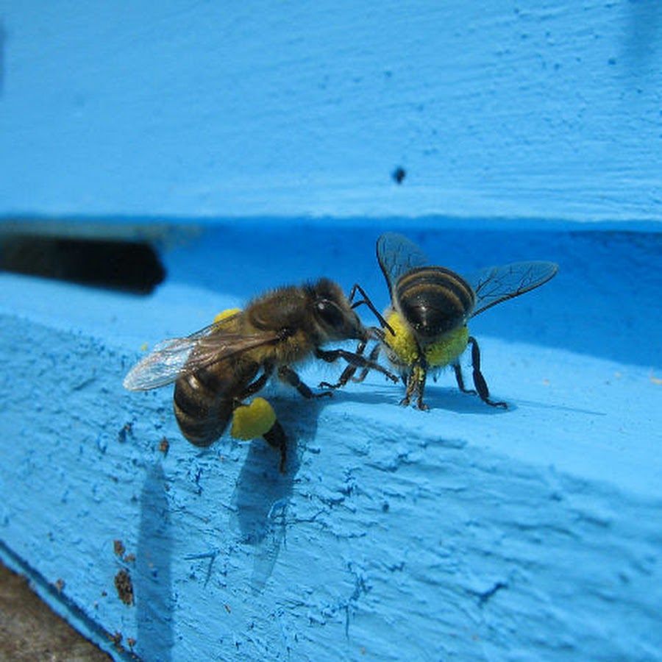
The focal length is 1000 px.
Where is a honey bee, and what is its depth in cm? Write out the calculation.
Position in the image: (254, 355)
Edge pixels: (128, 388), (371, 304)
Size in the image = √((371 - 128)² + (388 - 304)²) = 257 px
Actual size ≈ 1.4 cm
Distance = focal length × actual size / size in the image = 1000 × 1.4 / 257 = 5.4 cm
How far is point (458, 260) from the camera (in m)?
0.06
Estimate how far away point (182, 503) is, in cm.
5.3
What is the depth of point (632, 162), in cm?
5.3
